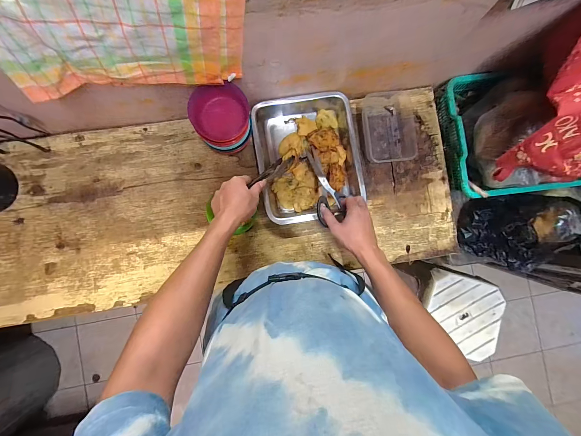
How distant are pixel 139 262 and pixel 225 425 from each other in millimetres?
560

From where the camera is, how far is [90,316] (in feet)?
4.437

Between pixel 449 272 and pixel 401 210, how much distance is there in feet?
1.500

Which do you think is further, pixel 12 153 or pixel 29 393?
pixel 29 393

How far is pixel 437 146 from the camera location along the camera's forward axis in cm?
70.4

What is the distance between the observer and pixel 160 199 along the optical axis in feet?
2.164

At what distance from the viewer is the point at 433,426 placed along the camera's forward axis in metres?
0.201

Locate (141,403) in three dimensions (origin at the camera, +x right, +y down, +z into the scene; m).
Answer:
(-0.151, 0.188, 0.270)

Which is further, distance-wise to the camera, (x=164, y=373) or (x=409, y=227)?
(x=409, y=227)

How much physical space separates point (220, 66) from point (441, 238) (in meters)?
0.640

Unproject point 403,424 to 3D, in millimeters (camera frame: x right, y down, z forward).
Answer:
(81, 149, 195)

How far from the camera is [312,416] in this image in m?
0.196

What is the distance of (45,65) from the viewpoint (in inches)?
15.06

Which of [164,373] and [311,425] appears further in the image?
[164,373]

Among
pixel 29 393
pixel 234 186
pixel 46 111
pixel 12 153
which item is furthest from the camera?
pixel 29 393

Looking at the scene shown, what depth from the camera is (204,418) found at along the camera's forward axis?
0.209 m

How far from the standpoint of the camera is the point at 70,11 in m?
0.331

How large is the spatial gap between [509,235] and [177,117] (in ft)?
2.985

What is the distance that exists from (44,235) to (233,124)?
1.764 ft

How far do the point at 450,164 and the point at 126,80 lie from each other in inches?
30.49

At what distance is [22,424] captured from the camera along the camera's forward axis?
3.625 ft

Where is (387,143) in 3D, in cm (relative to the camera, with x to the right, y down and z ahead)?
(25.2, -19.2, 70.1)

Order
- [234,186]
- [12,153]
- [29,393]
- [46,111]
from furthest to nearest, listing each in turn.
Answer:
[29,393], [12,153], [46,111], [234,186]
